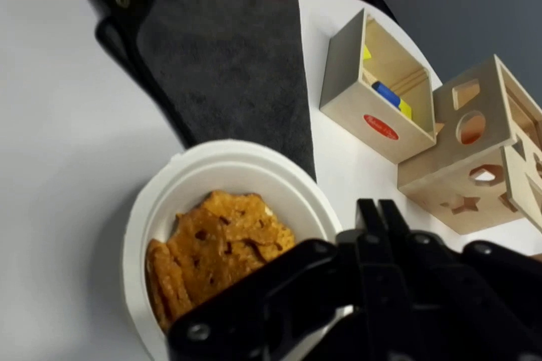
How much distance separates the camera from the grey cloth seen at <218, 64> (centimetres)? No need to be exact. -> 32 cm
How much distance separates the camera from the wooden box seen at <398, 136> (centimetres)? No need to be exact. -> 43 cm
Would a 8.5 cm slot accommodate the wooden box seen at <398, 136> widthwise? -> No
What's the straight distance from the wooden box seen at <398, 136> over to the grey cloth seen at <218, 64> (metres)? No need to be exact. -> 0.22 m
